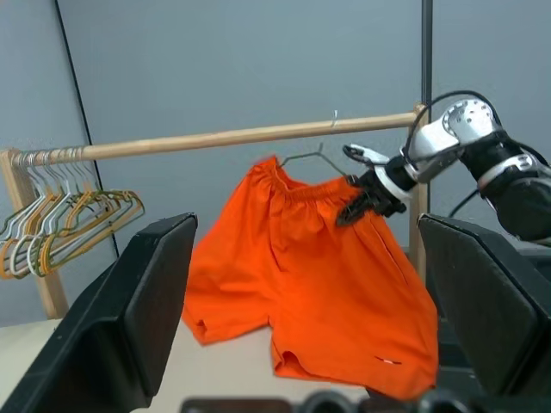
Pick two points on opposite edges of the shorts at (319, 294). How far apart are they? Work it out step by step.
True size ≈ 29.7 cm
Edges: (296, 378), (351, 184)
Size in pixels = √((351 − 296)² + (378 − 184)²) = 202 px
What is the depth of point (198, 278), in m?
0.598
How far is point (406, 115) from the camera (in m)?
0.614
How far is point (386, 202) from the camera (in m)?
0.485
